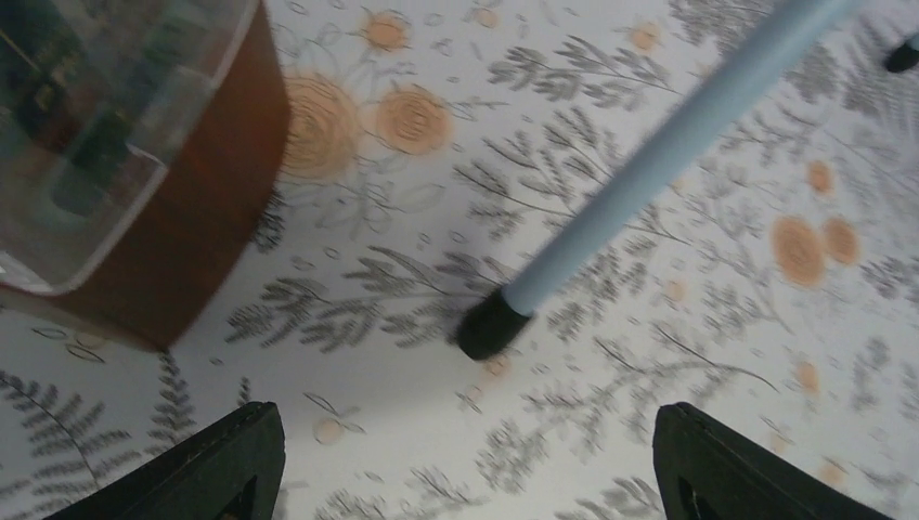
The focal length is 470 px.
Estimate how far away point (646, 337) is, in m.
0.204
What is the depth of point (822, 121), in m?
0.286
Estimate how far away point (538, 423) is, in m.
0.178
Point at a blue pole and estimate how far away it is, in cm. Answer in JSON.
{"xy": [799, 21], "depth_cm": 10.4}
